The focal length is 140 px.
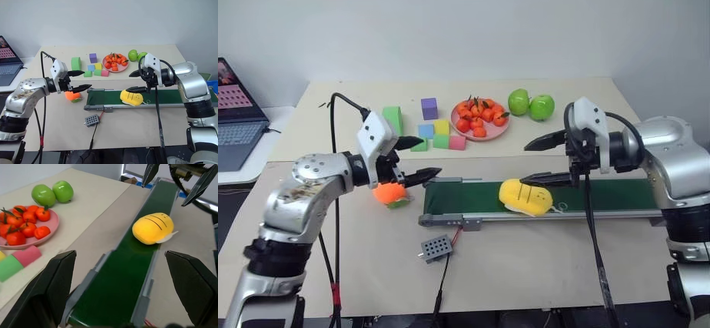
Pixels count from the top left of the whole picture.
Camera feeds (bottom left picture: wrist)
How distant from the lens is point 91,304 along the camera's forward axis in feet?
0.642

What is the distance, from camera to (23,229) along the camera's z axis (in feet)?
1.116

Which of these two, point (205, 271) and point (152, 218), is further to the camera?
point (152, 218)

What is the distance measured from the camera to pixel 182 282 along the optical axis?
0.080 metres

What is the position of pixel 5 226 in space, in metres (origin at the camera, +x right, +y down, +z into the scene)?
(-0.266, -0.052, 0.339)

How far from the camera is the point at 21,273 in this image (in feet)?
0.962

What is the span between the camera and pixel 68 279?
84 millimetres

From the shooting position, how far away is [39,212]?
1.293 feet

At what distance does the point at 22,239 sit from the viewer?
12.99 inches

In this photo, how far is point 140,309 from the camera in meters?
0.198

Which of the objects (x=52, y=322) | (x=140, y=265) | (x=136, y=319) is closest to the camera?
(x=52, y=322)

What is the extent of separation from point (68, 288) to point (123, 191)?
0.618m

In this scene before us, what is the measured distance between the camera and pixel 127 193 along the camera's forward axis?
0.619 metres

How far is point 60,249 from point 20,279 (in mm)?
113

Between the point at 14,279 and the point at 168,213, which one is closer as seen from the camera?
the point at 14,279

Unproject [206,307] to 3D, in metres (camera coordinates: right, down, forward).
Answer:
(0.045, 0.028, 0.062)

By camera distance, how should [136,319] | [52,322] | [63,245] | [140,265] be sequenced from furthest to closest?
[63,245] > [140,265] > [136,319] > [52,322]

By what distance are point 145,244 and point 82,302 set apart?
17.8 cm

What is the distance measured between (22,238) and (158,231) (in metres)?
0.323

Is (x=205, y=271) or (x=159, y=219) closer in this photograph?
(x=205, y=271)

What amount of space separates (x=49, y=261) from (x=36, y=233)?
0.301 metres

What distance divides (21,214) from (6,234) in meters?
0.081

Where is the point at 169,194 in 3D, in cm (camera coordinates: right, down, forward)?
(22.1, -19.2, 48.7)
